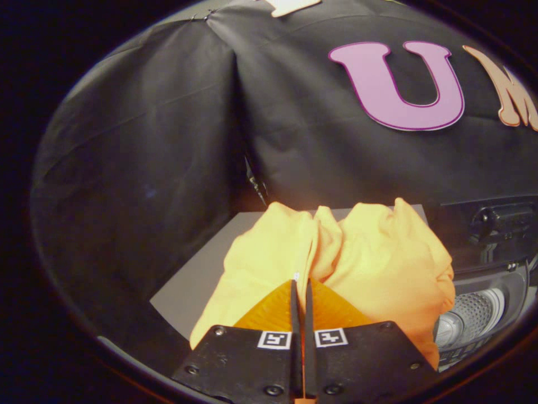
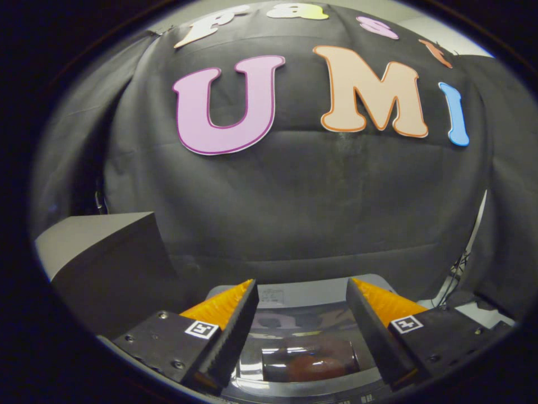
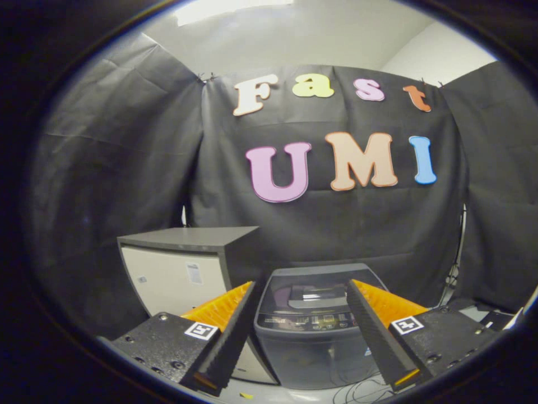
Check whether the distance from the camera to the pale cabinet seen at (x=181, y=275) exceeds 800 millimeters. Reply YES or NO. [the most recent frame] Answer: NO
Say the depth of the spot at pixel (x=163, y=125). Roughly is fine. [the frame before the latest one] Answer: 400 millimeters
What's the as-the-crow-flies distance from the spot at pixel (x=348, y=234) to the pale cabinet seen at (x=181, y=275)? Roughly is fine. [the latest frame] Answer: 694 millimeters
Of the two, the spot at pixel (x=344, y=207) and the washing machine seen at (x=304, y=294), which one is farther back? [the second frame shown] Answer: the spot at pixel (x=344, y=207)
